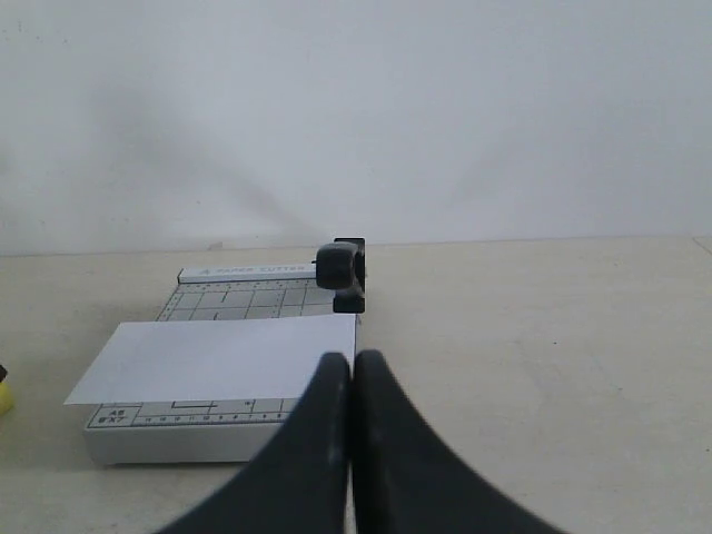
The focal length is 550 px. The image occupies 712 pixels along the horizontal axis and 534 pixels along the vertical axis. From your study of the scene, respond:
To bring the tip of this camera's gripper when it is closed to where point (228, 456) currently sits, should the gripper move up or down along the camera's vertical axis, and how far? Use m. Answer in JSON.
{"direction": "down", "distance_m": 0.115}

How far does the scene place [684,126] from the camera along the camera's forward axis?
61.2 centimetres

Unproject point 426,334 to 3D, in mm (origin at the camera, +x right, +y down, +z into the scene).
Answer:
(68, 84, 514)

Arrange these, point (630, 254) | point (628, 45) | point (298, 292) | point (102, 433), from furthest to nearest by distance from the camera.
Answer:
point (630, 254)
point (628, 45)
point (298, 292)
point (102, 433)

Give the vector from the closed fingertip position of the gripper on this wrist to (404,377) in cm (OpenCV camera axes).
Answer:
(4.2, 8.0, 34.0)

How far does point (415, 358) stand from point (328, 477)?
42.1cm

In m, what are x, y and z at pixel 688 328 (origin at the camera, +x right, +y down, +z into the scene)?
(0.300, 0.076, 0.498)

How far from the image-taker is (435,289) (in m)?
0.59

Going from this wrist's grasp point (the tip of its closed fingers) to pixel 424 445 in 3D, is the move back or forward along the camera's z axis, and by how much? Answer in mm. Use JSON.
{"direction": "back", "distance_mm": 40}

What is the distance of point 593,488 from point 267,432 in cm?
21.3

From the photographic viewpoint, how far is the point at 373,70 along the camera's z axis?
60.5 centimetres

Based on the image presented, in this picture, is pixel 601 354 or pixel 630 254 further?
pixel 630 254

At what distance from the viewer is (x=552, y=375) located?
452 mm

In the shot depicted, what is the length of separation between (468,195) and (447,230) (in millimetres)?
53

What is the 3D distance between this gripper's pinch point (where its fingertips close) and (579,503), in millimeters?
292

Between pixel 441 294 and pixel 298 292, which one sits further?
pixel 441 294

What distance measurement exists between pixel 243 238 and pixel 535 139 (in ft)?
1.24

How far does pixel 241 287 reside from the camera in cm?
54.0

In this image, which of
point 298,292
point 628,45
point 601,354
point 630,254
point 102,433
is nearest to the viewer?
point 102,433

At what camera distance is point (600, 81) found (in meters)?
0.60

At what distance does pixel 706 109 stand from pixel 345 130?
39.6cm

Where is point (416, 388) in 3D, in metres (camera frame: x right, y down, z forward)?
(0.050, 0.118, 0.447)

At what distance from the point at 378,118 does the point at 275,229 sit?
194 mm

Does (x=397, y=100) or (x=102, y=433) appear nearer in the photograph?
(x=102, y=433)

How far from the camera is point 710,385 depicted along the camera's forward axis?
431 mm

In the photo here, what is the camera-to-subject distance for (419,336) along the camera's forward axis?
0.51 metres

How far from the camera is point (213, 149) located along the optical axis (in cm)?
65.7
